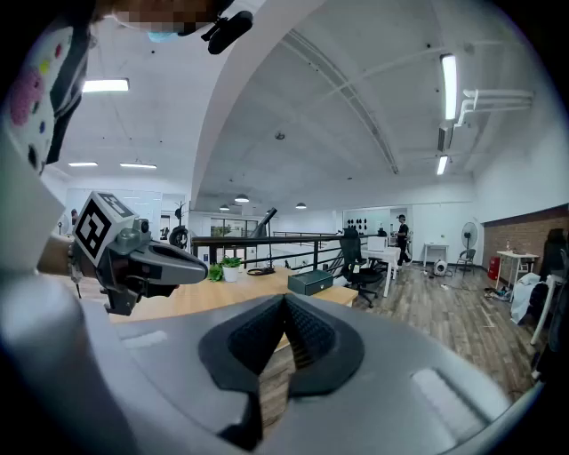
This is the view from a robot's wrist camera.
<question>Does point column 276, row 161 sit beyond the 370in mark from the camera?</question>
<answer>no</answer>
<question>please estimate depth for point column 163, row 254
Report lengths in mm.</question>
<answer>160mm</answer>
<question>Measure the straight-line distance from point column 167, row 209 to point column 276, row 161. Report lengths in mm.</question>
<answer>4364mm</answer>
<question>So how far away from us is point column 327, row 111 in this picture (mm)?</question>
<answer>2191mm</answer>
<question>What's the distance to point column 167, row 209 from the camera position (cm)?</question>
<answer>399.9cm</answer>
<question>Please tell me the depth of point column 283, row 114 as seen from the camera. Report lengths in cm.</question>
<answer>233.0cm</answer>
